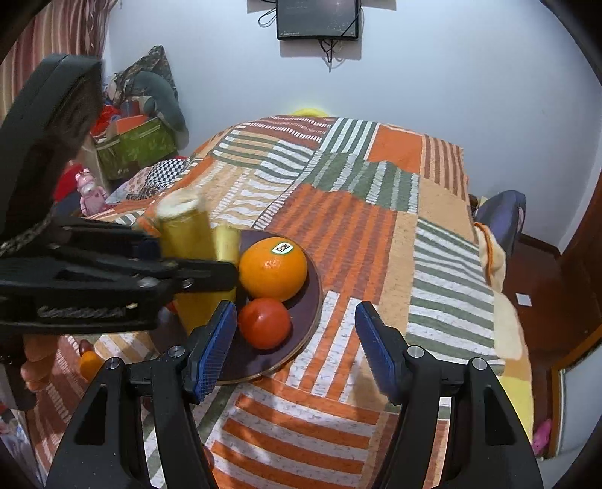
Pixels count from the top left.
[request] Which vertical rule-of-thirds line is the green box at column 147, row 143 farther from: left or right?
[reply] Right
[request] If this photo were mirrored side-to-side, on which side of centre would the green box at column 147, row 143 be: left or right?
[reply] Right
